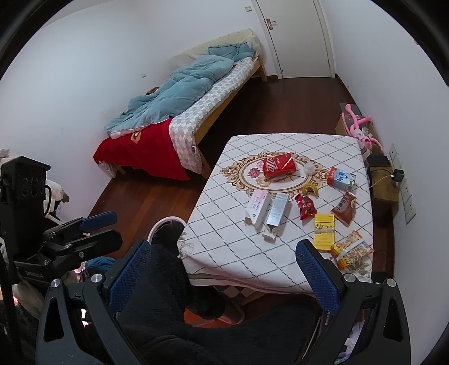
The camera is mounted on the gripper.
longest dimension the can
roughly 4.1 inches
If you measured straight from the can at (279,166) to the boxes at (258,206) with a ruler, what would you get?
roughly 5.8 inches
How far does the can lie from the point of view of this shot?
roughly 19.9 inches
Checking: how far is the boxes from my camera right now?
roughly 18.1 inches
